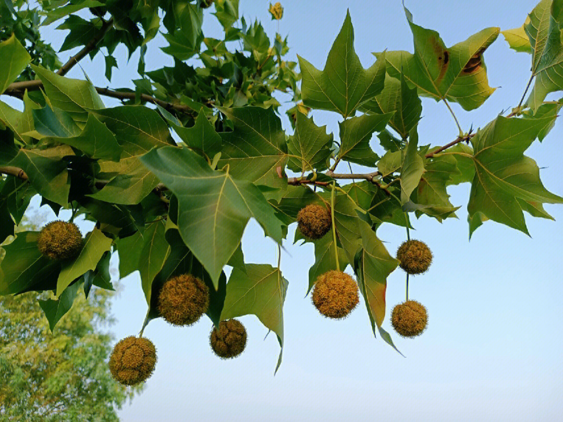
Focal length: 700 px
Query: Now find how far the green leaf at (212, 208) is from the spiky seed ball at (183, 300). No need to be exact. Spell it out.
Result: Seven centimetres
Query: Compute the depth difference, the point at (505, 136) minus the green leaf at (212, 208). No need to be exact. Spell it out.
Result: Nine centimetres
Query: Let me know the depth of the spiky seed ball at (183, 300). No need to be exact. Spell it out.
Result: Thirty-seven centimetres
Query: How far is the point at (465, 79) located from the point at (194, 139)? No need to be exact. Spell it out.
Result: Twenty centimetres
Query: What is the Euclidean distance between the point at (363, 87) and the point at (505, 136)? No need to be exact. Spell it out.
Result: Nine centimetres
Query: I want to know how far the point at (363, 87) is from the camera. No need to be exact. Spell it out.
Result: Forty-three centimetres
